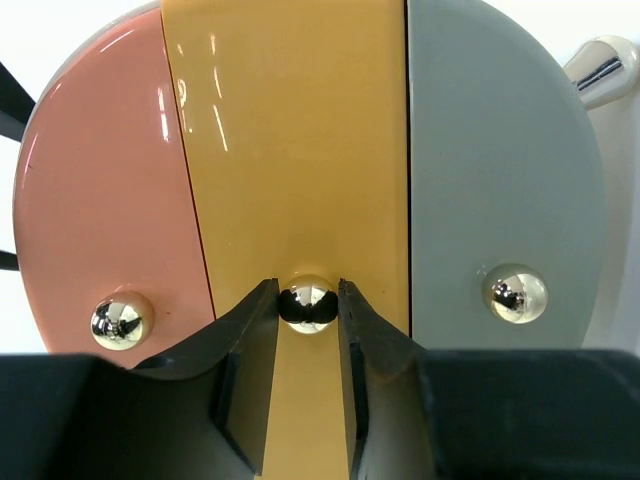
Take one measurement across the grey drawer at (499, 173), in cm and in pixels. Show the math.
Real span ~ 7.0 cm
Endpoints: (411, 175), (602, 172)
Apparent span = sqrt((602 - 411)**2 + (175 - 172)**2) = 191 px
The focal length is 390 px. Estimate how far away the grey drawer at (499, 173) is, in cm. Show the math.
Distance = focal length * real span / apparent span = 390 * 7.0 / 191 = 14.3 cm
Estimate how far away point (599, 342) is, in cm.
18.2
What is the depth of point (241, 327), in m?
0.10
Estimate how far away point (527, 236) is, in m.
0.15
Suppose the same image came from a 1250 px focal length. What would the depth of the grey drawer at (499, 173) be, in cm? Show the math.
Distance = focal length * real span / apparent span = 1250 * 7.0 / 191 = 45.8 cm
